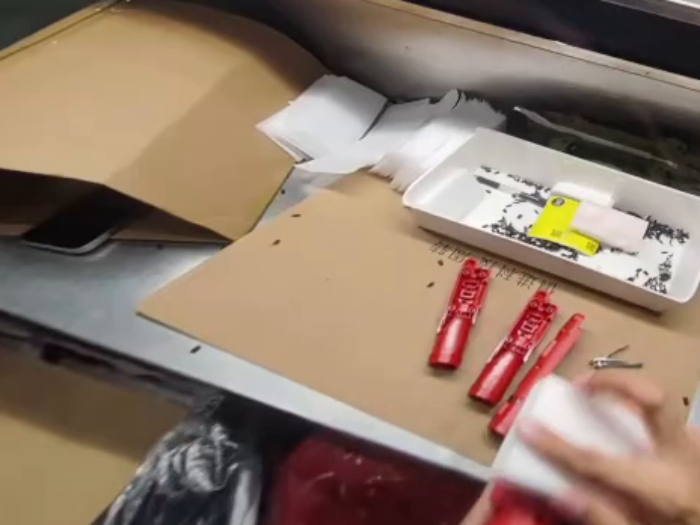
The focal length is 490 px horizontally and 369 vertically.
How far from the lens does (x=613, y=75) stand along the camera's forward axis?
0.544 m

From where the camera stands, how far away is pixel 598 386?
25.3 centimetres

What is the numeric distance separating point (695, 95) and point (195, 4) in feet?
2.646

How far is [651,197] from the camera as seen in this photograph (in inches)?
22.66

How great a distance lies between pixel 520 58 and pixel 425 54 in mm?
155

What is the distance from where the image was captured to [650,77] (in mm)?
518

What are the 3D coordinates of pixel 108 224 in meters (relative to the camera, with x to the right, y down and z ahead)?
(-0.261, -0.072, 0.760)

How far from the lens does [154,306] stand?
0.667m

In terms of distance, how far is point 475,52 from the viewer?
647 millimetres

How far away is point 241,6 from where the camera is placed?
32.69 inches

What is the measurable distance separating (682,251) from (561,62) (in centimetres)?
39.1

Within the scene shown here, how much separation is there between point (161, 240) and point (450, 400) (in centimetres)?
42.4

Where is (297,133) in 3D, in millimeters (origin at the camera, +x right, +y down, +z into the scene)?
(-78, -240, 768)

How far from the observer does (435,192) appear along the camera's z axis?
0.633m

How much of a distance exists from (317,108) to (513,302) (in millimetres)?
489

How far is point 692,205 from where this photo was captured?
0.542 meters

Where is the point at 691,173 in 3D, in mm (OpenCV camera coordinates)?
(451, -145, 576)

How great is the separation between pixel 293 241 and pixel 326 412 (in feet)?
0.844
